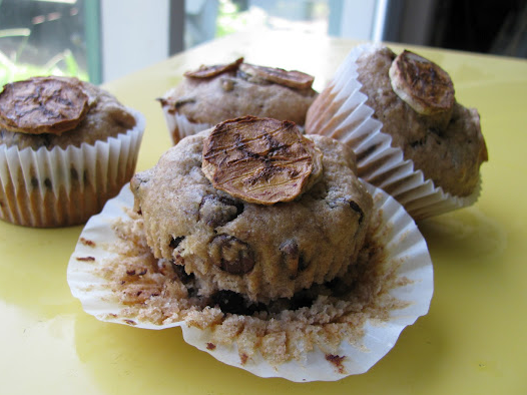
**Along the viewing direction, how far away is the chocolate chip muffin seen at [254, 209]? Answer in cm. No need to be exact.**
roughly 23cm

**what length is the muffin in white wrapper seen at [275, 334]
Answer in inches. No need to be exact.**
roughly 4in

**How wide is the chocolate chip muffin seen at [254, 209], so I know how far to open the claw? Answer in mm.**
roughly 69mm

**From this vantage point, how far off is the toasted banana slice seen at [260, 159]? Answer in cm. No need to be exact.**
roughly 24cm

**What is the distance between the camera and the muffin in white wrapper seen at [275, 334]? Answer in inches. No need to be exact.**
roughly 9in

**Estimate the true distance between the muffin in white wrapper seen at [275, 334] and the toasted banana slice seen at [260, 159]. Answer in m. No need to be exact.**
roughly 0.05m

